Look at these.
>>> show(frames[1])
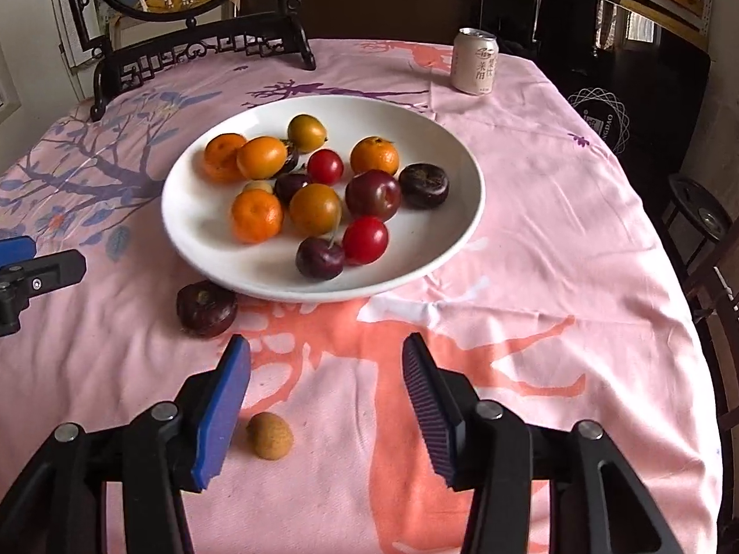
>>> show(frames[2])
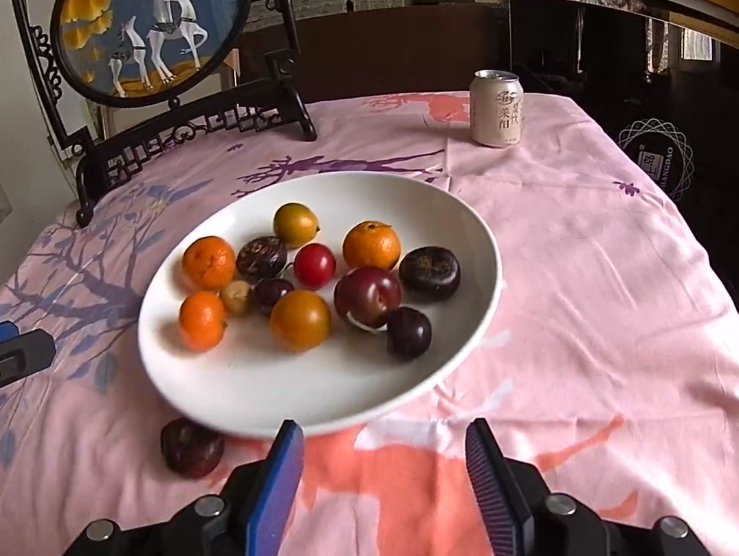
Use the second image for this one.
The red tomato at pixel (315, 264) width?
3.2 centimeters.
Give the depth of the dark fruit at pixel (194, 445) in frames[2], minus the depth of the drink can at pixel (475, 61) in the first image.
-21.3 centimeters.
